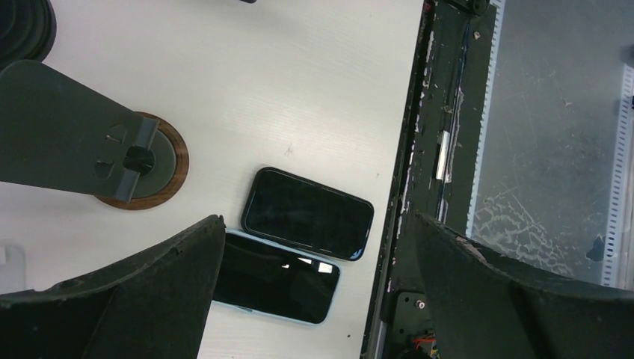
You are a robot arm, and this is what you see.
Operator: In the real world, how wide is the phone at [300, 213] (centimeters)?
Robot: 7.4 cm
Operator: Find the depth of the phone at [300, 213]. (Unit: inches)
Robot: 14.2 in
